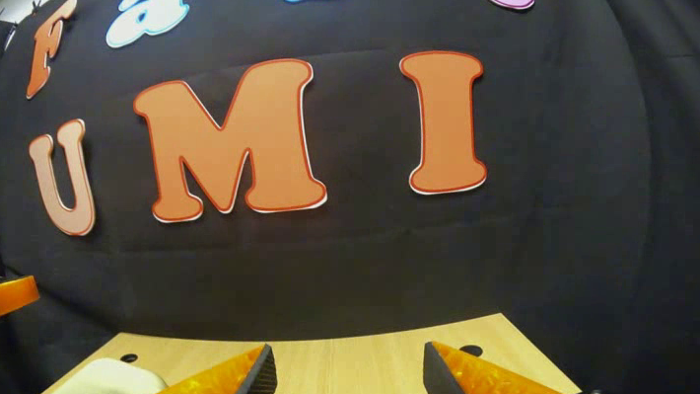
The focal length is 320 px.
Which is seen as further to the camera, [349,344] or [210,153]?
[349,344]

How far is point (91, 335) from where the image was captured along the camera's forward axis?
63.3 cm

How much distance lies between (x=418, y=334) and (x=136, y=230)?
73.1 centimetres

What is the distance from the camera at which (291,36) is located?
526 mm

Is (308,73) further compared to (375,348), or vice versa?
(375,348)

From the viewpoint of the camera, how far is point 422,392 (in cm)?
49.0

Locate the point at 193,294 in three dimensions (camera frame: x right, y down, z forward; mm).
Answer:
(-369, 259, 646)

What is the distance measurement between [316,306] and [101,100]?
2.447 feet

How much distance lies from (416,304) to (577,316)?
48.9cm

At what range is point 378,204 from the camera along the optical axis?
61.5 cm

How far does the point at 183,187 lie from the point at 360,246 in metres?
0.386

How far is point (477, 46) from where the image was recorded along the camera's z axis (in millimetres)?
553

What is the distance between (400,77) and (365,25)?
140 mm

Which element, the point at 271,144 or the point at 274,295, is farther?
the point at 274,295

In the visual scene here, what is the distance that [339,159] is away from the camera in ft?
1.922

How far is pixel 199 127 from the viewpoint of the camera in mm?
547

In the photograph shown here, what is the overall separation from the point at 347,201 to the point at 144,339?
764 mm

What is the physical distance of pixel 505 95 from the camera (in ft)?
1.903

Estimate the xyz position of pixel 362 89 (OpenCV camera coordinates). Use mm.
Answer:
(24, -228, 558)

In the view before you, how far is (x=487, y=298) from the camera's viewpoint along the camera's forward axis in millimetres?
690

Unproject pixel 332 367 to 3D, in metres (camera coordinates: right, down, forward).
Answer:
(-0.036, 0.428, 0.605)
